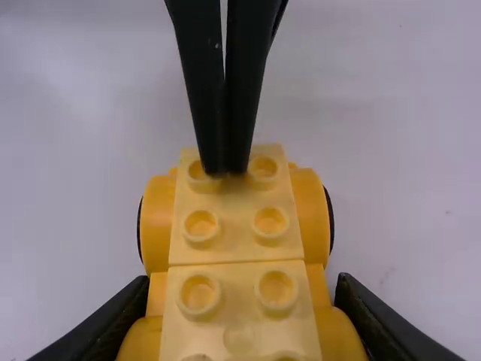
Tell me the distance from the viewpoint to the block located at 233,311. 2.3 in
